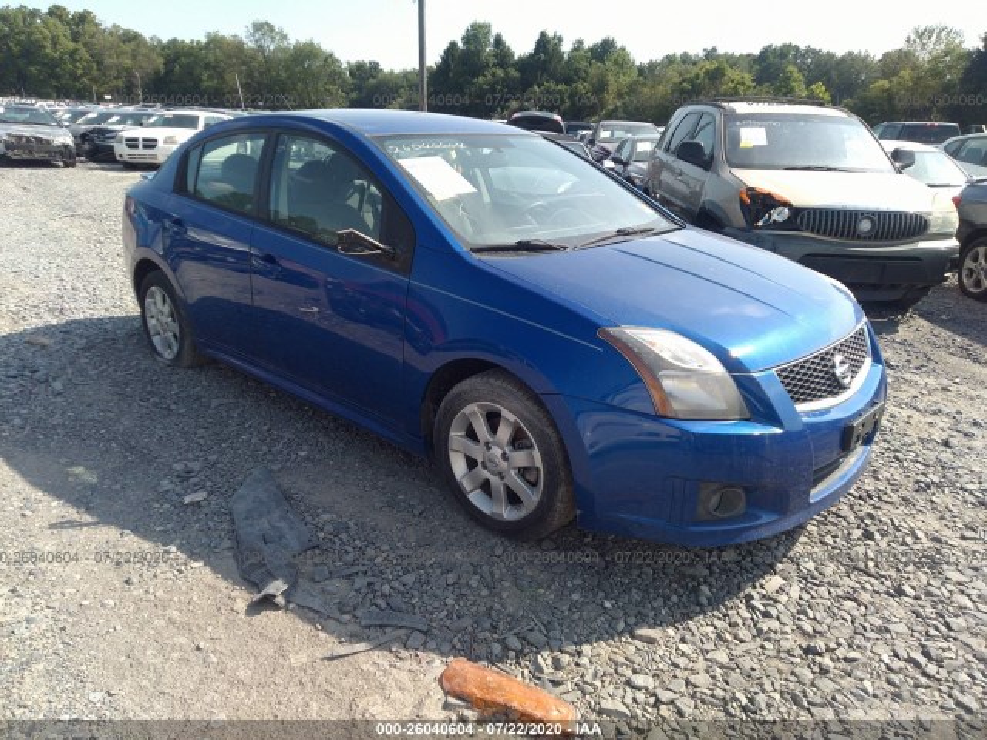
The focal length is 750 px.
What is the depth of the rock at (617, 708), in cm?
239.8
